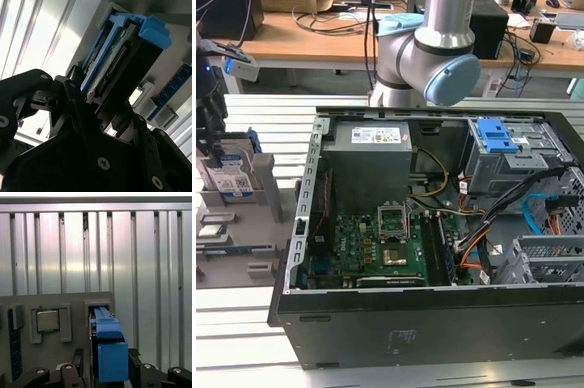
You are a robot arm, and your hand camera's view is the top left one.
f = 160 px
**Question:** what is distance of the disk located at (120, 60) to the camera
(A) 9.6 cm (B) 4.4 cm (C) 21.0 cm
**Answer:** A

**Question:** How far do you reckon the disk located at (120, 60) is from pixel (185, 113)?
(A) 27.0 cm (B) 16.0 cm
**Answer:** A

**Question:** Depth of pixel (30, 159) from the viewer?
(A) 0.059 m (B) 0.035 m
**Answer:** A

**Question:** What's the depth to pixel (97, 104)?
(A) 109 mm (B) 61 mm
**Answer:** A

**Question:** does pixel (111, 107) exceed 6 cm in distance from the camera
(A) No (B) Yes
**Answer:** B

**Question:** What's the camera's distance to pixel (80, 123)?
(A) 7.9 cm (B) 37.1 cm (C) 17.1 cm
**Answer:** A

